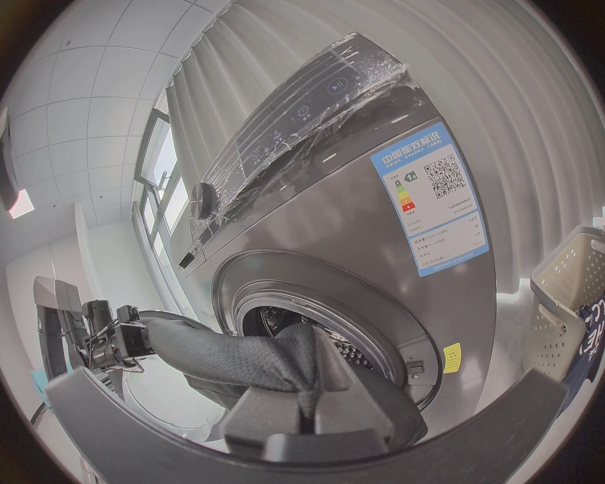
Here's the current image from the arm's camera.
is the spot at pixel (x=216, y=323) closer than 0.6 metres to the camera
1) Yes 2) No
1) Yes
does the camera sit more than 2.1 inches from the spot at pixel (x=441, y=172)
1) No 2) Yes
2) Yes
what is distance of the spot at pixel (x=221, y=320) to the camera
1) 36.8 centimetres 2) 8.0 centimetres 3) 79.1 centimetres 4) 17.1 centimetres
1) 36.8 centimetres
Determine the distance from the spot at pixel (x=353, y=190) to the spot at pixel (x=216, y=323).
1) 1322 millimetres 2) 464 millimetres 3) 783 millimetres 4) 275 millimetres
2) 464 millimetres
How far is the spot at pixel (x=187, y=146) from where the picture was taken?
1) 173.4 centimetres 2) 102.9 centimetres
2) 102.9 centimetres
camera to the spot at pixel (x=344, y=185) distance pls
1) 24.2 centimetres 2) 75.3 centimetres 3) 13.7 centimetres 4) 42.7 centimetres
3) 13.7 centimetres
